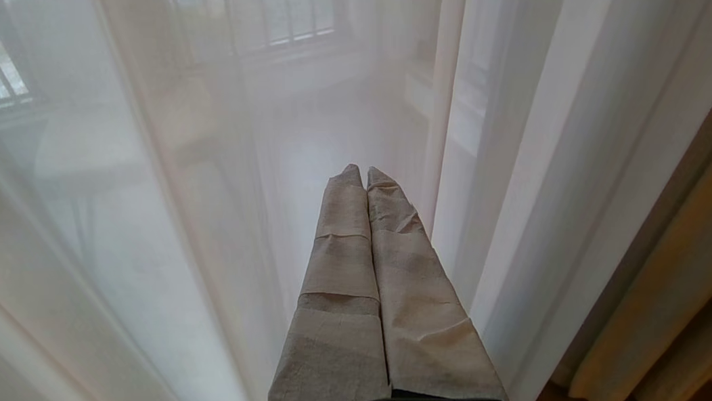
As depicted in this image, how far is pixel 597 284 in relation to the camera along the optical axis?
30.27 inches

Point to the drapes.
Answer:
(671,298)

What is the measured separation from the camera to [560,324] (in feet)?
2.75

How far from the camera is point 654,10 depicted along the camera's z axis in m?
0.46

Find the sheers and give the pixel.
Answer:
(129, 197)

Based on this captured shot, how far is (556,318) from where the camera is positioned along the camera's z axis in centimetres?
82.2

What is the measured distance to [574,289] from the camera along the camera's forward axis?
0.77 m

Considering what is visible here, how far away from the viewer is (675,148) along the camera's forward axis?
1.940ft
